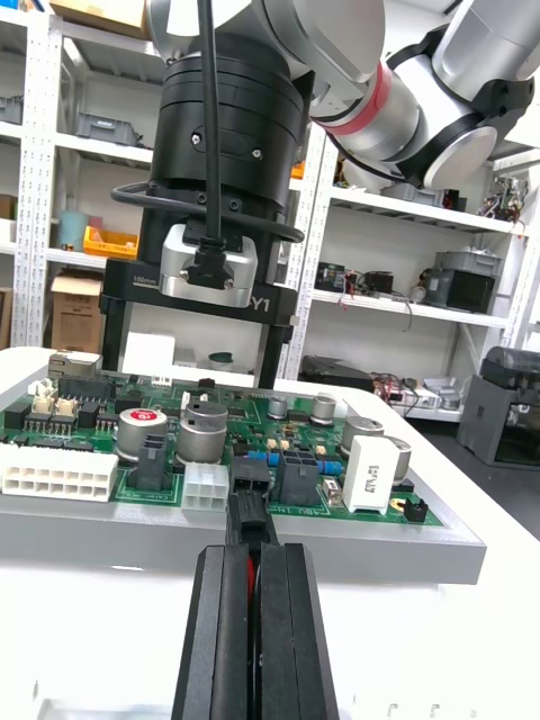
<question>which of the long white header seen at (55, 473) and pixel (447, 493) does the camera see from farther away</question>
<answer>It would be pixel (447, 493).</answer>
<question>What is the direct line distance between pixel (424, 248) and the long white header seen at (55, 473)? No need to be exact.</question>
<answer>Around 10 feet.</answer>
<question>Now determine: pixel (424, 248) or pixel (185, 419), which is farther from the camera?</question>
<answer>Farther: pixel (424, 248)</answer>
<question>Which one is more distant from the lens: pixel (386, 471) or pixel (476, 425)?</question>
<answer>Pixel (476, 425).</answer>
